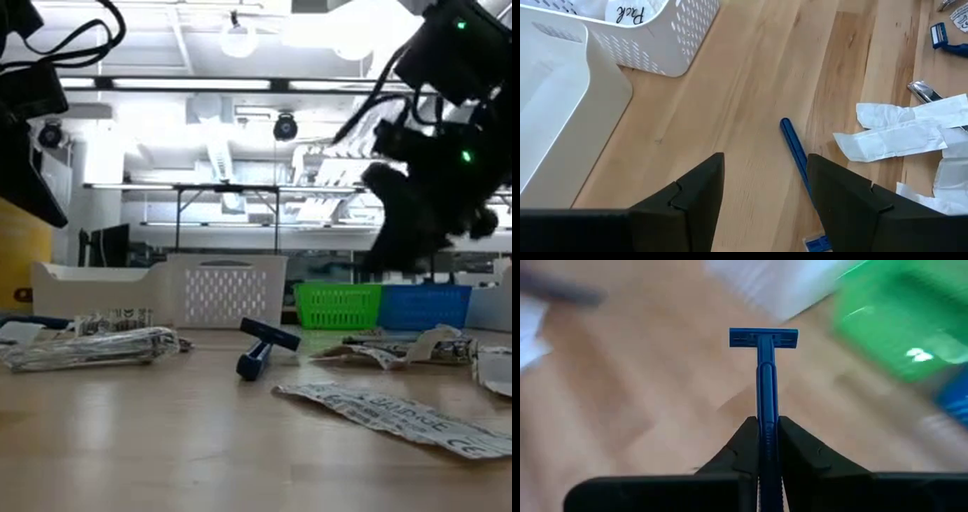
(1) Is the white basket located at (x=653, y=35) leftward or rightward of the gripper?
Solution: left
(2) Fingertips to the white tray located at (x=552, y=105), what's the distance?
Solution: 28.2 cm
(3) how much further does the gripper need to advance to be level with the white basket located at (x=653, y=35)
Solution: 10.7 cm
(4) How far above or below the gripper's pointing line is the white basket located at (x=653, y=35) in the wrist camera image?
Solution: up by 6.4 cm
